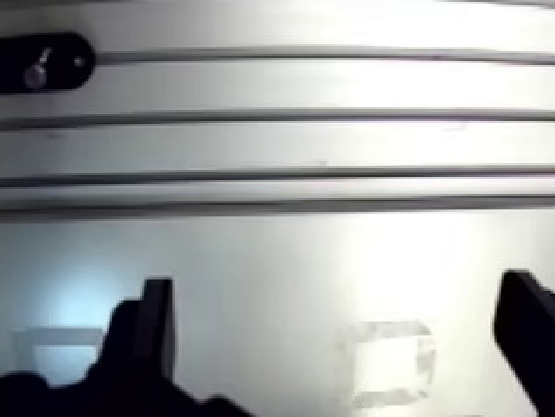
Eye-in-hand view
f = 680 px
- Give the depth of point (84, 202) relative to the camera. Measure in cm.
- 54.6 centimeters.
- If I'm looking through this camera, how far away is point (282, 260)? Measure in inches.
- About 22.5 inches from the camera.
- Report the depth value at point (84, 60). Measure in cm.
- I'd estimate 49.3 centimeters.
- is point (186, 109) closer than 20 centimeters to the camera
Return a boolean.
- False
